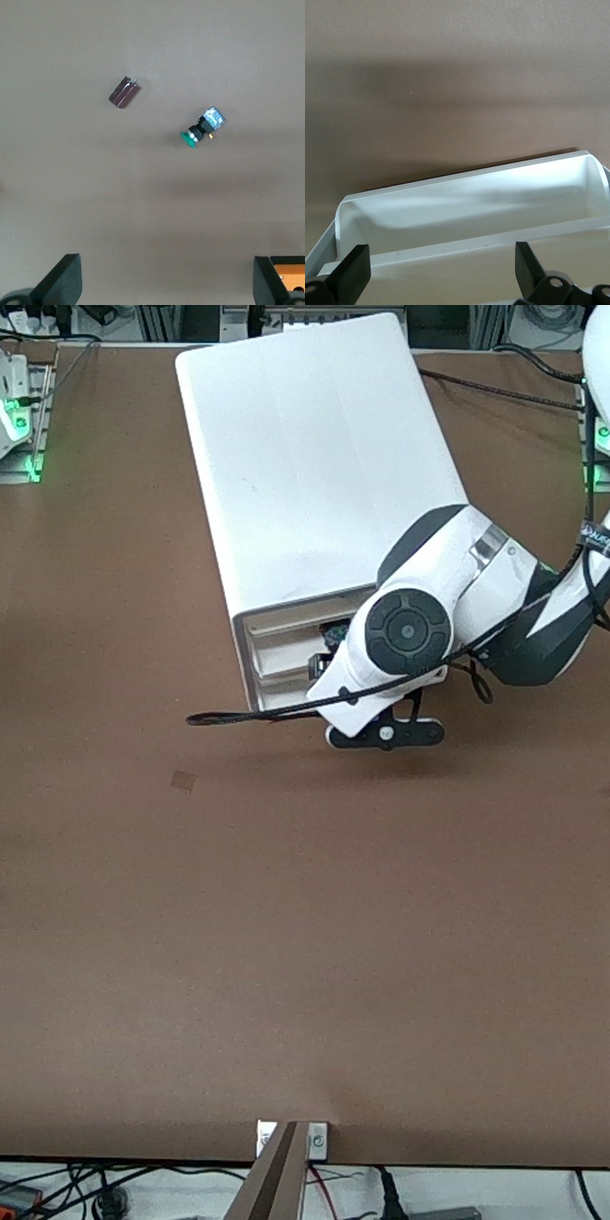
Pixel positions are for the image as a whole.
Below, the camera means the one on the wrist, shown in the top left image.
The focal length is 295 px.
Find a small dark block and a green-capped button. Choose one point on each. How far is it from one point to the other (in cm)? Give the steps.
Small dark block: at (124, 92), depth ≈ 51.1 cm
Green-capped button: at (203, 129), depth ≈ 51.8 cm
Gap in the image plane ≈ 15.2 cm
Depth gap = 51.8 - 51.1 = 0.7 cm
Total distance = √(gap in the image plane² + depth gap²) = √(15.2² + 0.7²) = 15.2 cm
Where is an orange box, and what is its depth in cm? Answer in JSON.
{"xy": [295, 274], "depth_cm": 52.6}
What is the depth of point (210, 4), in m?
0.499
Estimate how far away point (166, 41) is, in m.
0.513
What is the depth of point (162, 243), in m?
0.590
